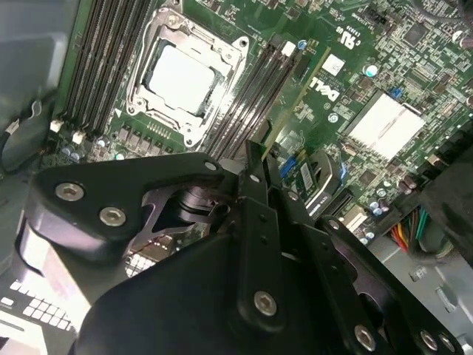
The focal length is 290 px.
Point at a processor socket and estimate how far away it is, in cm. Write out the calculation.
Position in the image: (186, 69)
Edges: (163, 123), (203, 28)
Apparent size = sqrt((203 - 163)^2 + (123 - 28)^2) = 103 px
True size ≈ 8.2 cm
Depth = focal length * true size / apparent size = 290 * 8.2 / 103 = 23.1 cm
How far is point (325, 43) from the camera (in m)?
0.21
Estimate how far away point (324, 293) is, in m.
0.07
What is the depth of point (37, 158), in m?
0.27
